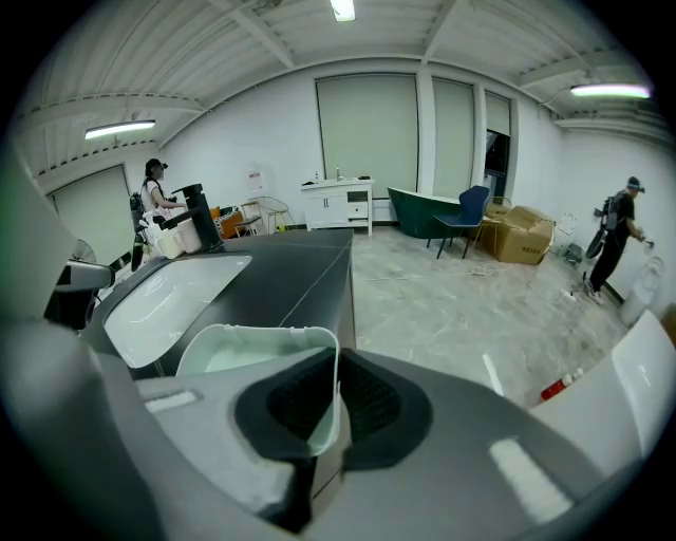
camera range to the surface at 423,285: 1.30 metres
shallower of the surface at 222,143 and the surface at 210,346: the surface at 210,346
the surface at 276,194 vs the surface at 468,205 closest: the surface at 468,205
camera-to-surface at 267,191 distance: 2.55 metres
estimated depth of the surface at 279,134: 2.04 metres
